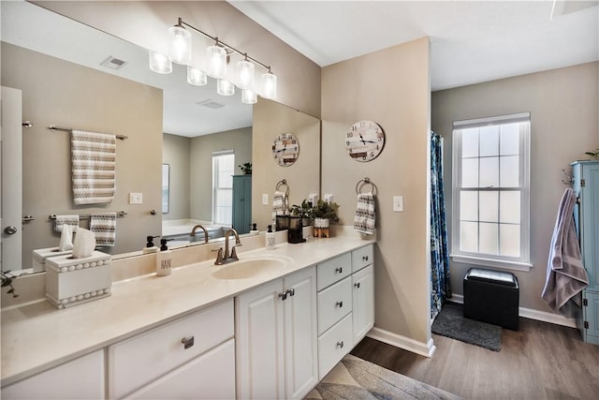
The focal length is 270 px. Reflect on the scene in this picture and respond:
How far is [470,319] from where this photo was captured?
276 centimetres

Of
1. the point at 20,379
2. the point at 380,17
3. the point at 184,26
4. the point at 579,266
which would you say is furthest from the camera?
the point at 579,266

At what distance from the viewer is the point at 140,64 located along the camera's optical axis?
1.42 meters

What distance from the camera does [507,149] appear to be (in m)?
2.99

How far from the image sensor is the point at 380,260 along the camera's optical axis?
2439mm

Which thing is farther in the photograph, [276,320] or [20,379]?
[276,320]

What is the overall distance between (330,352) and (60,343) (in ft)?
4.91

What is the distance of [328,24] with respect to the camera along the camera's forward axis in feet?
6.82

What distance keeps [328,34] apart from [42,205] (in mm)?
2160

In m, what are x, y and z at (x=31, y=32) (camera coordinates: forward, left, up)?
(1.08, 1.06, 0.66)

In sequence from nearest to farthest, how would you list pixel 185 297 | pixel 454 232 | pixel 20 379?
pixel 20 379 → pixel 185 297 → pixel 454 232

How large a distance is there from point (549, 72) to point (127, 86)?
3.69 meters

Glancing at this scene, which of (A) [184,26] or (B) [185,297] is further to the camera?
(A) [184,26]

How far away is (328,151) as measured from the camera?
8.96 ft

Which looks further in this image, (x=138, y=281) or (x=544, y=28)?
(x=544, y=28)

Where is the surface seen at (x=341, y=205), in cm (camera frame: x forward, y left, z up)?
(264, -40, -5)

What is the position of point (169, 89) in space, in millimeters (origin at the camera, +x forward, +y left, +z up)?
(1562, 739, 629)

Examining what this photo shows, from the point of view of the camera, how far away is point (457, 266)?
3252mm

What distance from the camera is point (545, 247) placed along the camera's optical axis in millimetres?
2775

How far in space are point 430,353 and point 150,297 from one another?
215 centimetres

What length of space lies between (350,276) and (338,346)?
479 millimetres

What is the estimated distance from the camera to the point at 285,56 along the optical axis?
2.35 meters

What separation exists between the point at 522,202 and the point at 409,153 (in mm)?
1627
